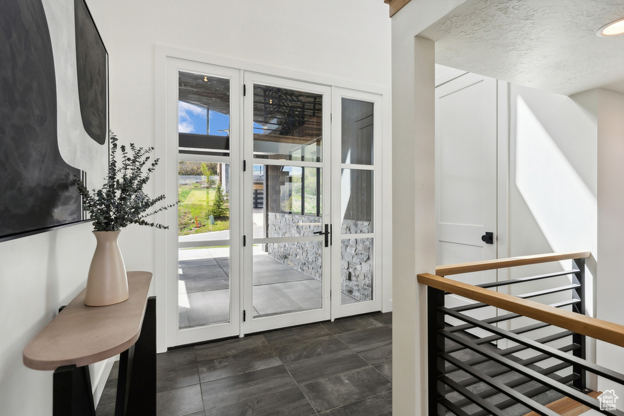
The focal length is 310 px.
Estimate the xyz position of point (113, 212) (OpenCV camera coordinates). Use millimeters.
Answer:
(-765, 16, 1199)

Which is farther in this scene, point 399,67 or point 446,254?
point 446,254

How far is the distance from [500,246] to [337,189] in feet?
4.98

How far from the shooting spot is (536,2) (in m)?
1.12

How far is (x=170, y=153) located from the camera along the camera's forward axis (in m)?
2.56

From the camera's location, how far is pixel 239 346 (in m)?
2.60

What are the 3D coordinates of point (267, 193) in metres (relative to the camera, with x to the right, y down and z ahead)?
(-0.41, -0.14, 2.92)

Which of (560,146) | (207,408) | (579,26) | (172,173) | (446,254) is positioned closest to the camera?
(579,26)

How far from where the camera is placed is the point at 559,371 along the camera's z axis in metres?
2.25

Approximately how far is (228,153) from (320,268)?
1.45m

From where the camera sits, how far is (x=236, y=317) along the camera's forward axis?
278cm

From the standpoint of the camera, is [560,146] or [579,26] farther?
[560,146]

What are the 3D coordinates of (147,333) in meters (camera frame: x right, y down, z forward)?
(-0.79, 0.60, 1.48)

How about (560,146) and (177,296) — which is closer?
(560,146)

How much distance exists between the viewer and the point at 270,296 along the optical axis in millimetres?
2955

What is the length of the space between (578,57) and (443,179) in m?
1.59

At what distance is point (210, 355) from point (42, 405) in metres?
1.42

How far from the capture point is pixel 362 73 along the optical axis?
3.29 meters

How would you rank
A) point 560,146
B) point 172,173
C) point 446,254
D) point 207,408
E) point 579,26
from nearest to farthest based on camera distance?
point 579,26 < point 207,408 < point 560,146 < point 172,173 < point 446,254

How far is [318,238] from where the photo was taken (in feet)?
10.4

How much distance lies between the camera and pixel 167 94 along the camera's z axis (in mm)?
2543

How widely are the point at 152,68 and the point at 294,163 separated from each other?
141cm

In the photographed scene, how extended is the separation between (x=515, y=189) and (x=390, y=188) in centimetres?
123
